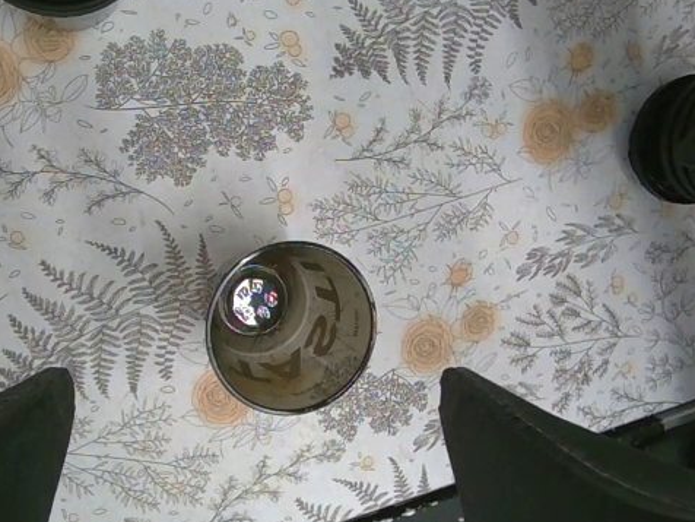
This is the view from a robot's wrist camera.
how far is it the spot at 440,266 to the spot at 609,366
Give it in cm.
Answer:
About 16.9 cm.
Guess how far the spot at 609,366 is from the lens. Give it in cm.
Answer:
50.7 cm.
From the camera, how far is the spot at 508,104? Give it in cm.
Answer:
The depth is 45.3 cm.
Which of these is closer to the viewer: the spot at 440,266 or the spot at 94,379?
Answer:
The spot at 94,379 is closer to the camera.
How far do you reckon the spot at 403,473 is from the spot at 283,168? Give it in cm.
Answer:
Around 23.1 cm.
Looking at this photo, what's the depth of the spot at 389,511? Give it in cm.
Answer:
It's about 45.9 cm away.
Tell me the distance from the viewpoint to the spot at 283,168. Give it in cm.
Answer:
Approximately 39.9 cm.
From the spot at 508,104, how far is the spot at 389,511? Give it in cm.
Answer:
About 30.1 cm apart.
